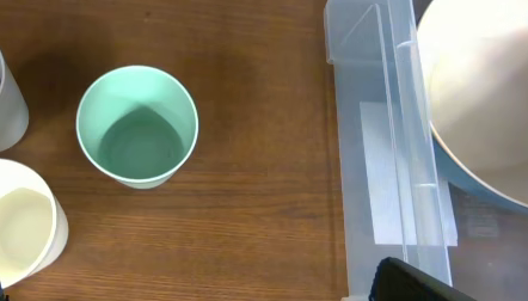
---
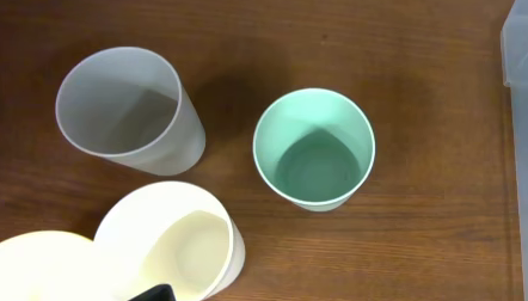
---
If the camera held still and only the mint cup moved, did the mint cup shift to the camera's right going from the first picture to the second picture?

Yes

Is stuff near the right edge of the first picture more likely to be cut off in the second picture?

Yes

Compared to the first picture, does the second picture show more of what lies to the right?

No

